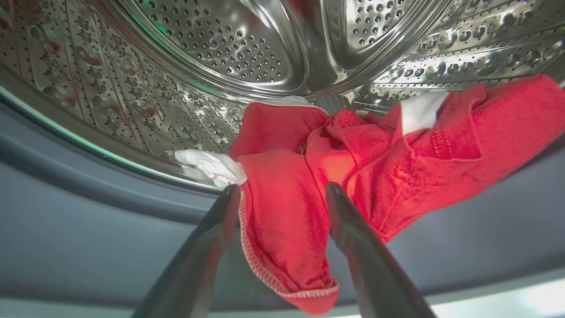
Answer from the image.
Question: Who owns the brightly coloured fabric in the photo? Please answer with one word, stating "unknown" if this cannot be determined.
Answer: Unknown

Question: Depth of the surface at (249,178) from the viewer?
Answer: around 14.0 centimeters

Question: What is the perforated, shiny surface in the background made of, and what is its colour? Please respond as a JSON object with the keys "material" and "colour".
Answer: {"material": "metal", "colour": "silver"}

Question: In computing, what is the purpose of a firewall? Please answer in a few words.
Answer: Filtering network traffic

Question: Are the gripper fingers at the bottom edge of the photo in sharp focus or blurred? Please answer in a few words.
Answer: They are blurred.

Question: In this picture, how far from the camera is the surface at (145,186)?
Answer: around 14.6 centimeters

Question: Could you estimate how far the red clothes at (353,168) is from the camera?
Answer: around 12.3 centimeters

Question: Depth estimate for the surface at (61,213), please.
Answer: around 10.5 centimeters

